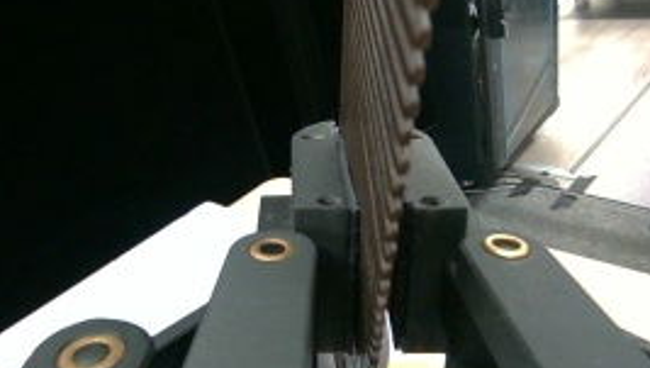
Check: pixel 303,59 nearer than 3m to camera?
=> yes
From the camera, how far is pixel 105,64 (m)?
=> It's roughly 1.161m from the lens.
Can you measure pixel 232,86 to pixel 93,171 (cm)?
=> About 43.6cm, straight-line.
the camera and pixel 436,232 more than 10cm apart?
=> no
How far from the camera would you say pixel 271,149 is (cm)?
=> The camera is 156.4cm from pixel 271,149.
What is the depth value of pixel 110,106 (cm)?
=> It's about 118.3cm away.
